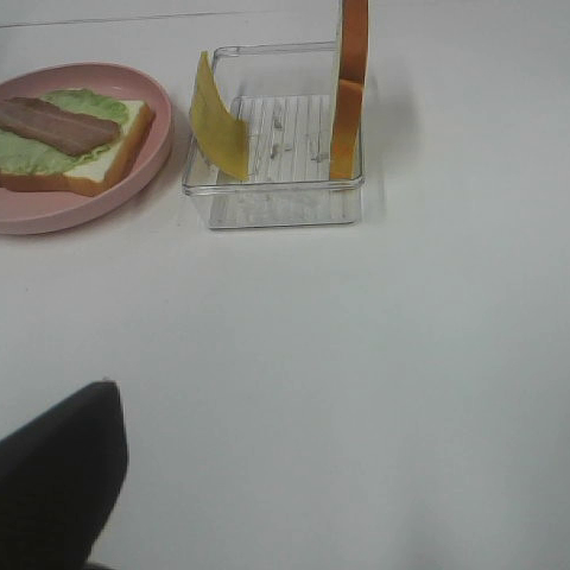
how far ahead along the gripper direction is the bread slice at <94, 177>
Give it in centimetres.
roughly 37.3cm
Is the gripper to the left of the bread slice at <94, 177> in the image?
no
